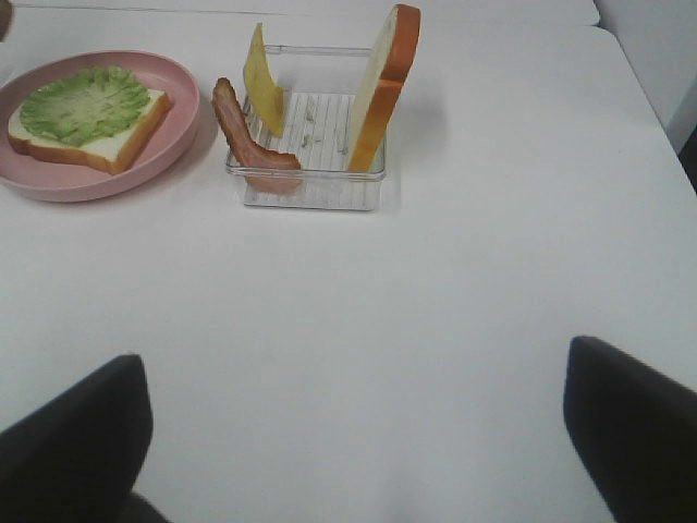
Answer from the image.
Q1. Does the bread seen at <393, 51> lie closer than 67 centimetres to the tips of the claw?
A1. Yes

